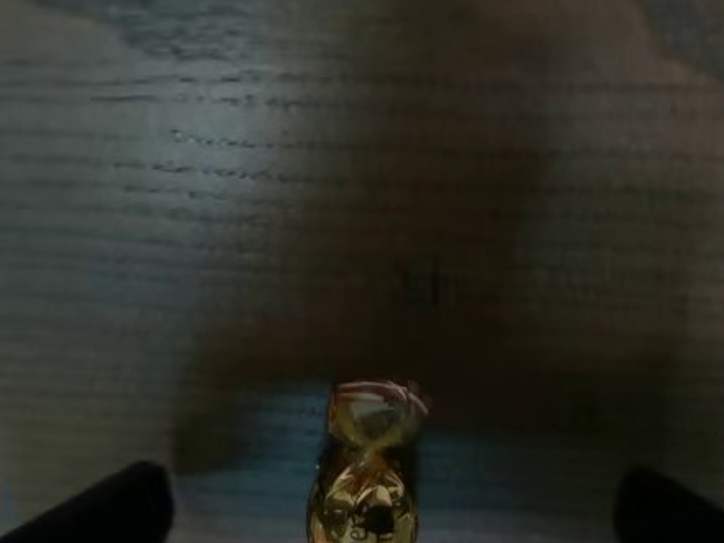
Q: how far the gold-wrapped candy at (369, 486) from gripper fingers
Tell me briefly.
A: The Euclidean distance from the gripper fingertips to the gold-wrapped candy at (369, 486) is 0.9cm.
